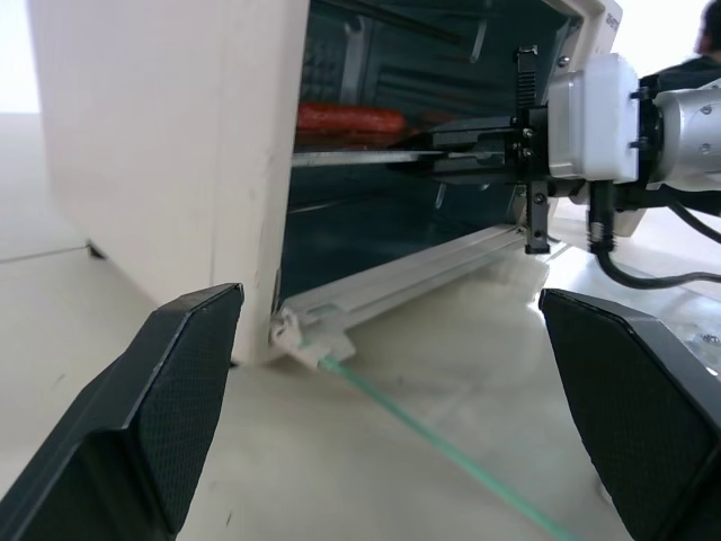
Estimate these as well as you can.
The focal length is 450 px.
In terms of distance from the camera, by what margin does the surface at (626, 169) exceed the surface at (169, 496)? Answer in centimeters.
roughly 13.3 cm
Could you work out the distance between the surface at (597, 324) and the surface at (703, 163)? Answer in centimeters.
roughly 17.9 cm
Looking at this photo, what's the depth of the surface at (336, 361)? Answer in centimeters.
roughly 16.7 cm
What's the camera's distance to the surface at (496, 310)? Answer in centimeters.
roughly 30.9 cm
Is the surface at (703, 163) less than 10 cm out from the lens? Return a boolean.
false
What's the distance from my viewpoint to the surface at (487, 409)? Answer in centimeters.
roughly 22.2 cm
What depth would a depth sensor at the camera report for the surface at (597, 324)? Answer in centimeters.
roughly 8.0 cm
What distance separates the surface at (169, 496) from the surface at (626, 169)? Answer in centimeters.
roughly 21.4 cm
